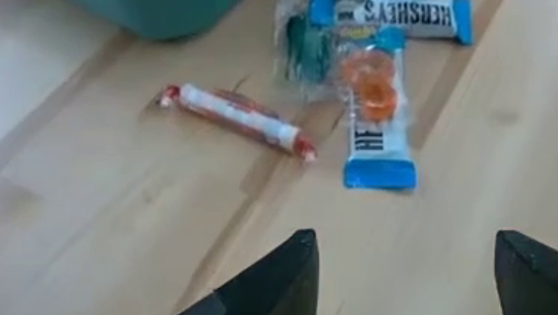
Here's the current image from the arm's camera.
Q: Give the depth of pixel (x=46, y=274) relative to the camera. Give it in cm. No need to be exact. Number only.
A: 22
Q: How far away from the viewer does pixel (x=277, y=296) sit? Give it in cm. No need to be exact. Number only.
A: 7
Q: Tell me the distance from the viewpoint to pixel (x=381, y=156). Give it in cm. No need to be exact. Number only.
A: 23
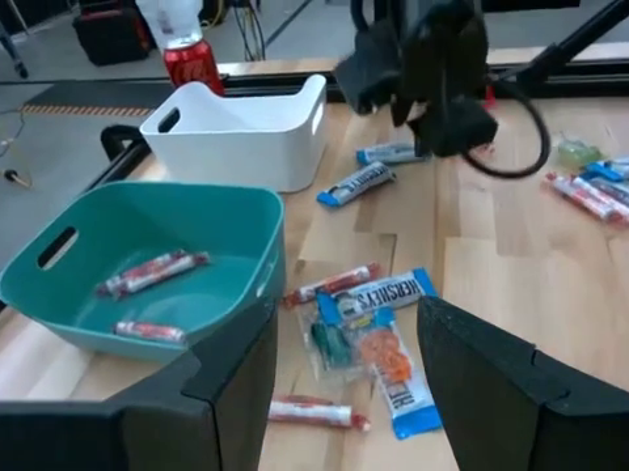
Q: Give the depth of pixel (x=121, y=284) relative to the camera. Give it in cm. No need to be exact. Number only.
A: 38
Q: How far away from the viewer does pixel (x=215, y=138) sit? Give it in cm. No need to be exact. Number only.
A: 44
Q: Tell me the distance from the viewpoint to pixel (x=371, y=90). Give it in cm. No need to be exact. Number only.
A: 37
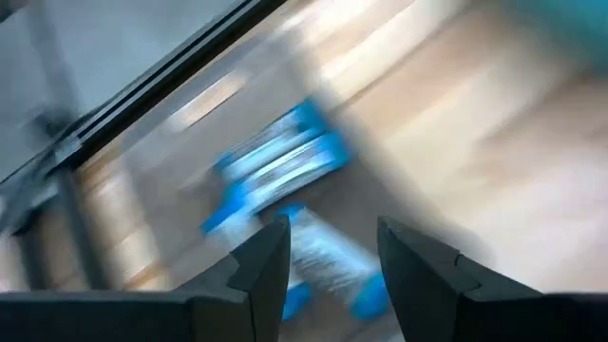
Q: Give the depth of pixel (x=383, y=23) relative to the camera. Give it in cm. No need to be exact. Number only.
A: 27
Q: How far away from the viewer does pixel (x=532, y=217) sit? Give it in cm. No need to be exact. Number only.
A: 20
Q: Tell me the distance from the viewpoint to pixel (x=177, y=61). Give it in cm. No need to be exact. Number only.
A: 30
